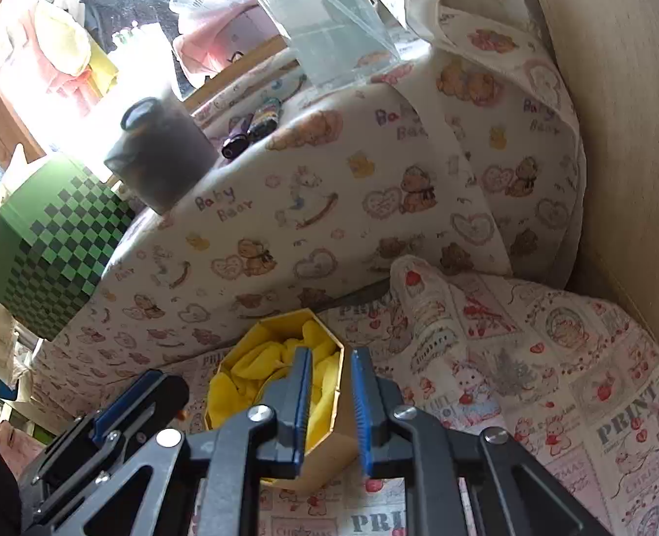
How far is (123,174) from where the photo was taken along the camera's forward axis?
0.613 ft

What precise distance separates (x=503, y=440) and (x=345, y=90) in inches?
7.53

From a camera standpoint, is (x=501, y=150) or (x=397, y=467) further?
(x=501, y=150)

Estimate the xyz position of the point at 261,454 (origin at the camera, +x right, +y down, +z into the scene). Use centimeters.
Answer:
(-1.8, 4.9, 6.7)

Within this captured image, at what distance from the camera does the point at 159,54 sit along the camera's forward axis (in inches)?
18.77

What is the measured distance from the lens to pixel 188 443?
0.066 meters

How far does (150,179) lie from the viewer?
195 mm

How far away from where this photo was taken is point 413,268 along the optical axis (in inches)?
7.89

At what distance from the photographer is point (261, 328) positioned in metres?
0.228

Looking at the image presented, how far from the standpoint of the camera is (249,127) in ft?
0.644

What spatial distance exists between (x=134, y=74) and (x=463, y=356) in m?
0.784

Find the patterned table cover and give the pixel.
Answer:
[579, 412]

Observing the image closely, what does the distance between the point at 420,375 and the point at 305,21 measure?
0.806 ft

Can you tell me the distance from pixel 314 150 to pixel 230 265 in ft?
0.379

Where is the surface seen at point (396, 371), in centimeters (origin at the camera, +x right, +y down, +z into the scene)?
(4.5, 7.0, 19.2)

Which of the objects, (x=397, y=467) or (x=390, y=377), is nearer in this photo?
(x=397, y=467)

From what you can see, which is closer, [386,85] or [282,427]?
[282,427]

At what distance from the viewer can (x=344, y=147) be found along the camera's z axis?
0.568ft
